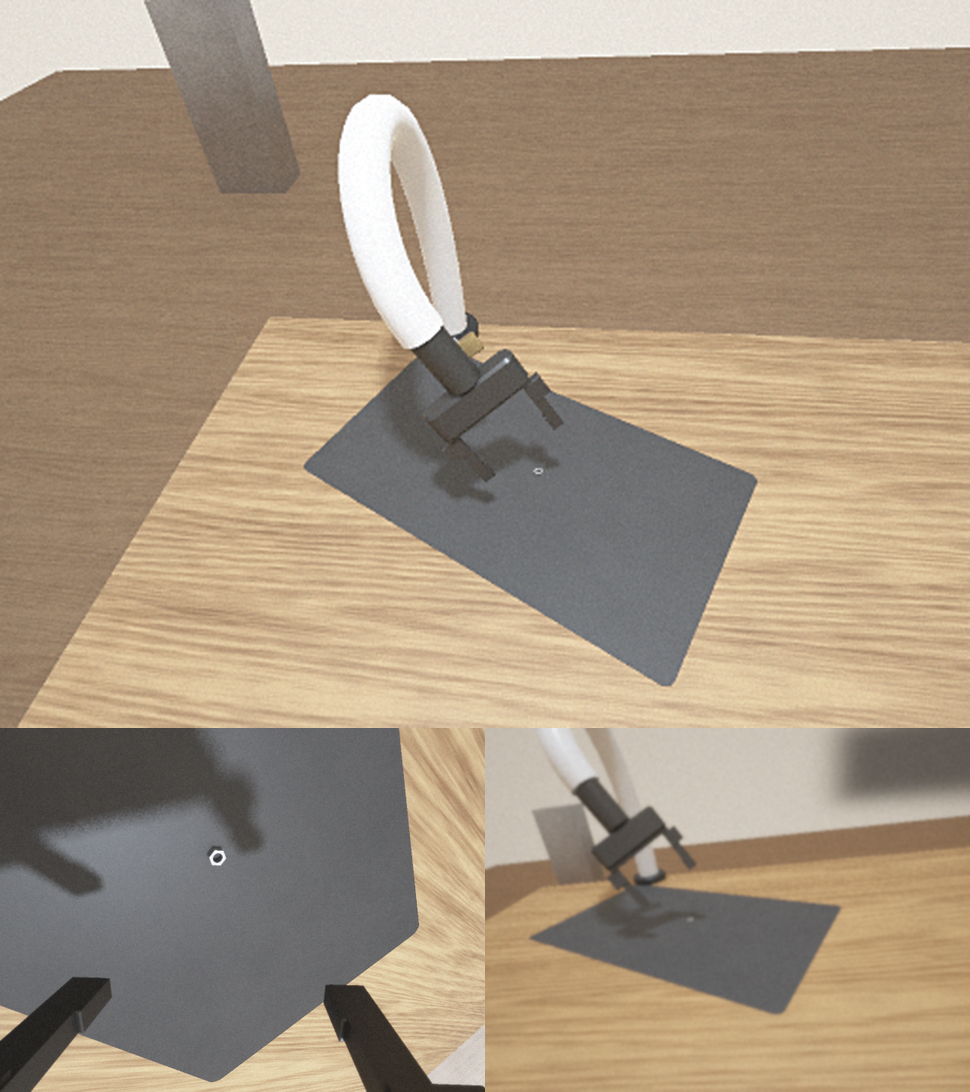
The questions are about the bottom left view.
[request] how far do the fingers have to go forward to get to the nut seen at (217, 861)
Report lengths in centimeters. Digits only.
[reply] 8.0
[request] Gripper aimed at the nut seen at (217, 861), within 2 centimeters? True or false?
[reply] false
